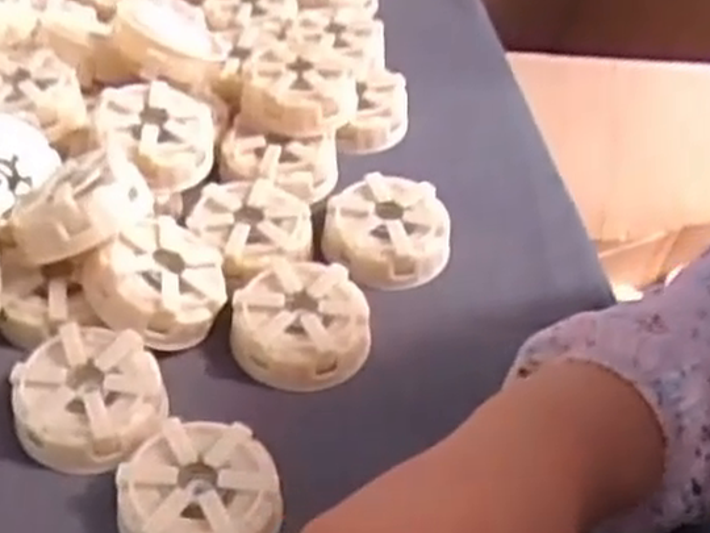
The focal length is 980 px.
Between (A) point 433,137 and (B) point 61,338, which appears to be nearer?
(B) point 61,338

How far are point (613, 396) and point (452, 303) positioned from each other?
0.17m

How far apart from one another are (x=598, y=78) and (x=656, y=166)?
216 millimetres

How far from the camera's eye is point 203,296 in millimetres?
460

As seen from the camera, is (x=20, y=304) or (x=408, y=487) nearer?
(x=408, y=487)

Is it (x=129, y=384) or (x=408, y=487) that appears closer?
(x=408, y=487)

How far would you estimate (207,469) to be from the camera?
398 mm

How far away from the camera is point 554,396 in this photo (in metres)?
0.36

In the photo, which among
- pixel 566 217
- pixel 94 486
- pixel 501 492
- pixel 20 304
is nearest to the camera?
pixel 501 492

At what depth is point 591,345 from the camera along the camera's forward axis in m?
0.38

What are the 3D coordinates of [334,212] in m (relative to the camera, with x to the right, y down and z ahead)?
(-0.011, -0.028, 0.525)

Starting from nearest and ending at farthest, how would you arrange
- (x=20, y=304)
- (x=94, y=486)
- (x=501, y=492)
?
(x=501, y=492), (x=94, y=486), (x=20, y=304)

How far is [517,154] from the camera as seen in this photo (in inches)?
23.13

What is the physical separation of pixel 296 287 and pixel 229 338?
0.04 meters

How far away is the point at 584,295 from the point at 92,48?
1.031ft

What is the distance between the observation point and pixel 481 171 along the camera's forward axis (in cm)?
57.7

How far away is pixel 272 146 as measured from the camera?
558 millimetres

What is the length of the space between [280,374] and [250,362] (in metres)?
0.01

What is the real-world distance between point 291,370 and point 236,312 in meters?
0.04

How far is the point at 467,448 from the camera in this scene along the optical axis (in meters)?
0.35

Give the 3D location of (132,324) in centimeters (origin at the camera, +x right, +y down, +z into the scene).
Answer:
(-10.3, 2.7, 44.5)

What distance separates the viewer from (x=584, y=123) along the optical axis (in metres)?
1.34

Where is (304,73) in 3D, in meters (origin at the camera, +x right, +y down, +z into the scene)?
(-0.030, -0.111, 0.571)
